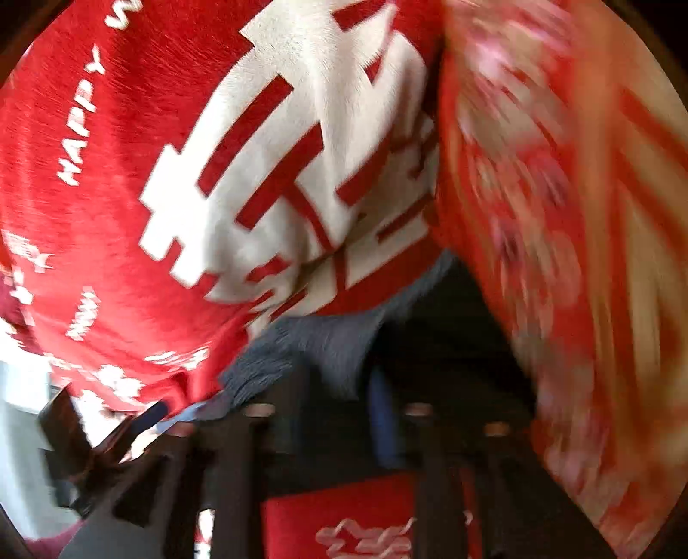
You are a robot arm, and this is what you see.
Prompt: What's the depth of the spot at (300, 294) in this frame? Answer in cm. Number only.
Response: 30.7

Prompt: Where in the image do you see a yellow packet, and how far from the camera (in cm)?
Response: Not in view.

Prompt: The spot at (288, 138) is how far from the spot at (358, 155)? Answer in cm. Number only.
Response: 5.3

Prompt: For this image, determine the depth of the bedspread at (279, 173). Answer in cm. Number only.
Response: 18.7

